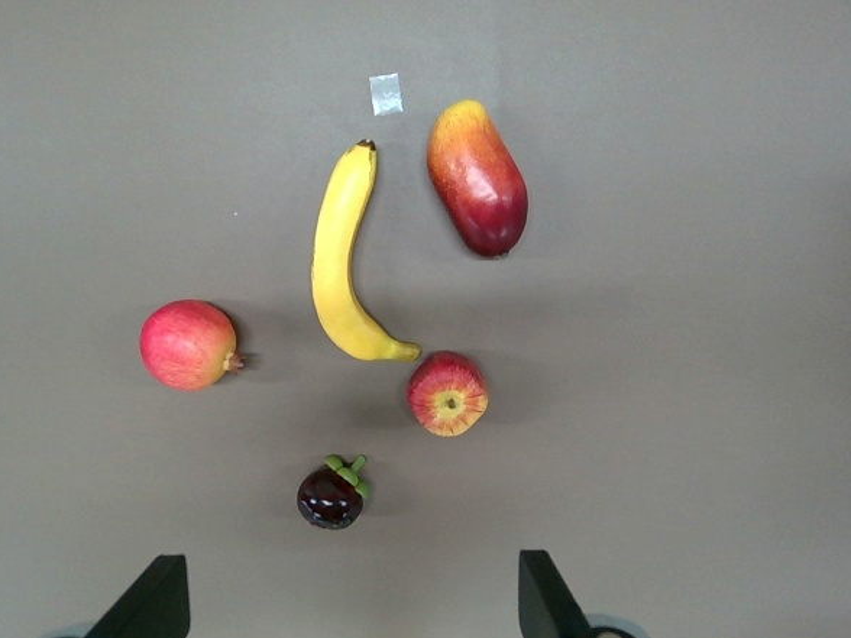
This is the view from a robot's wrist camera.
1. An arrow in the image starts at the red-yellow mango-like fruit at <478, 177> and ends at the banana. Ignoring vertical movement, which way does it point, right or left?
Left.
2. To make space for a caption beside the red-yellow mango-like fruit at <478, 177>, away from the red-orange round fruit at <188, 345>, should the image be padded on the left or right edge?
Right.
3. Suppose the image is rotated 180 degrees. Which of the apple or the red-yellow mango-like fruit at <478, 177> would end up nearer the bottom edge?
The red-yellow mango-like fruit.
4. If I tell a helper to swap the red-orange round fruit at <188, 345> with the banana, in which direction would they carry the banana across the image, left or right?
Left.
